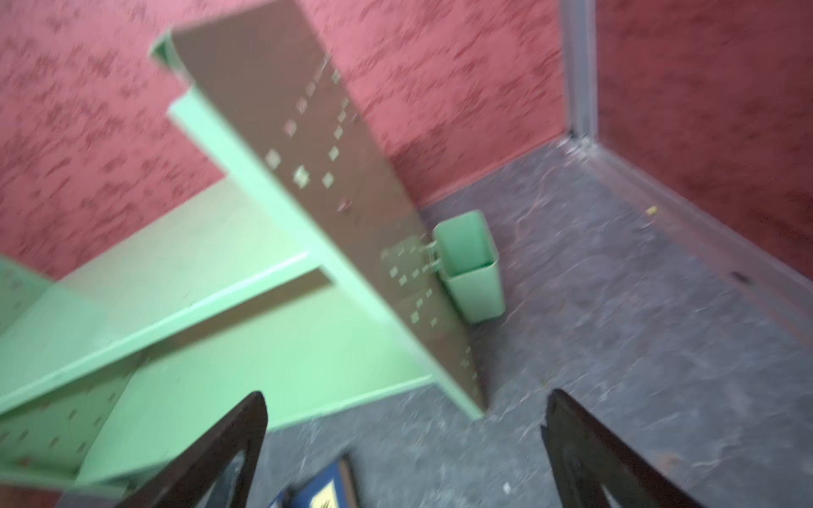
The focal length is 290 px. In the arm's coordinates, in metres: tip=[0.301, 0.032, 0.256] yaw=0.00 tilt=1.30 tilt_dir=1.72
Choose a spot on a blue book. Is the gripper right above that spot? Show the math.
Blue book: pixel (328, 491)
Where the gripper would land: (536, 506)
Offset right in the picture: about -0.209 m
Offset up in the picture: about 0.016 m
Picture right, in the arm's axes = (cos(yaw), sin(yaw)) = (cos(0.00), sin(0.00)) = (1.000, 0.000)
Picture up, in the arm's axes = (-sin(yaw), cos(yaw)) = (0.000, 1.000)
Move = offset right * picture right + offset up * picture up = -0.209 * (1.000, 0.000) + 0.016 * (0.000, 1.000) = (-0.209, 0.016) m
Target = tip + move = (0.301, 0.032) + (-0.209, 0.016) = (0.092, 0.048) m
Distance to move = sqrt((-0.209)^2 + 0.016^2) = 0.210 m
Lined up (within 0.02 m)? 0.210 >= 0.02, so no
